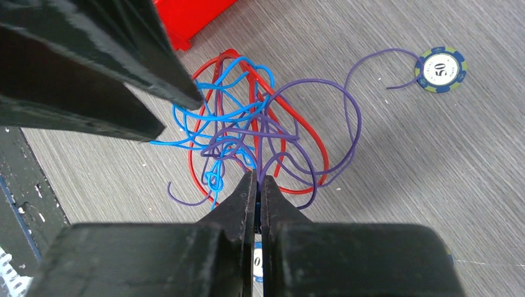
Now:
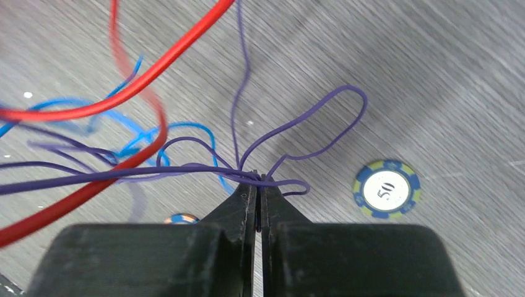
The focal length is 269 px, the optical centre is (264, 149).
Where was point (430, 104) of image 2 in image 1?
[467, 208]
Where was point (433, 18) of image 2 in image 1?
[475, 155]
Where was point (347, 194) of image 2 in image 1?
hidden
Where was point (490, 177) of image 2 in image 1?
[506, 272]
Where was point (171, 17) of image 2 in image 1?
[305, 109]
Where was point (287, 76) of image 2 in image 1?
[372, 165]
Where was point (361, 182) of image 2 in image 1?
hidden
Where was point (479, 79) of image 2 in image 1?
[502, 200]
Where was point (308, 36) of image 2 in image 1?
[392, 144]
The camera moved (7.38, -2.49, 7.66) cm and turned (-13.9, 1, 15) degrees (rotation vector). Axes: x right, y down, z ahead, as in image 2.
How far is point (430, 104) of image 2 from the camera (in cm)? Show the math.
Same point in image 1: (467, 208)
Lens distortion: small
Corrected for the turn = (467, 208) rotated by (13.9, -1, -15) degrees = (460, 89)
Disparity in x = 460 − 430 = 30 px
Pixels from centre = 460 − 264 = 196 px
Depth = (focal length × move right − pixels from centre × move ahead) ÷ disparity = (269 × 7.38 − 196 × 7.66) ÷ 30 = (1985.22 − 1501.36) ÷ 30 = 483.86 ÷ 30 = 16.1 cm
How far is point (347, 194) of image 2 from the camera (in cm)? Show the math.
Same point in image 1: hidden, so can't triangulate
Estimated depth ≈ 17.7 cm
